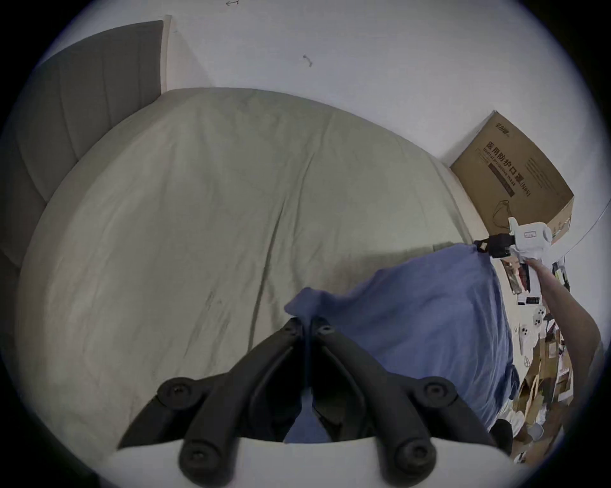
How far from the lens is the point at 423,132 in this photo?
0.650 metres

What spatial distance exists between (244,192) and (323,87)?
0.649 m

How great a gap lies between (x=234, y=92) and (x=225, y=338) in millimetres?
730

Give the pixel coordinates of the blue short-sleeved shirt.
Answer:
[414,313]

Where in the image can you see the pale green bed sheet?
(198,214)

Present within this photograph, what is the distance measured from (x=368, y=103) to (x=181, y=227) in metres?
0.810

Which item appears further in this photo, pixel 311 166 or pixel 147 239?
pixel 311 166

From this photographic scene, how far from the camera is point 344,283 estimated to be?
0.671ft

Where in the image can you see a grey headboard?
(82,92)

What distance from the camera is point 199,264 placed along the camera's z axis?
167 mm

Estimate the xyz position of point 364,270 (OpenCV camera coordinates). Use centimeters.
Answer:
(7.4, 3.2, 22.2)

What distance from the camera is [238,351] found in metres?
0.139

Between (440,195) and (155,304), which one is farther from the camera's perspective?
(440,195)

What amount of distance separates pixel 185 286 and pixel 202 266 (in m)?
0.027

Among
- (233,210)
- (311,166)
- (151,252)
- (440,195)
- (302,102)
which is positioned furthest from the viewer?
(302,102)

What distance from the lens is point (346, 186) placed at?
301 mm

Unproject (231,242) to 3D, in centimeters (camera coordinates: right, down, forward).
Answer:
(-8.2, -0.3, 19.1)

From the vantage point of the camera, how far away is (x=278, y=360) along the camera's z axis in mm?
66

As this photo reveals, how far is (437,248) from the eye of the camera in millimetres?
298

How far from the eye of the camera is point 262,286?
0.581ft
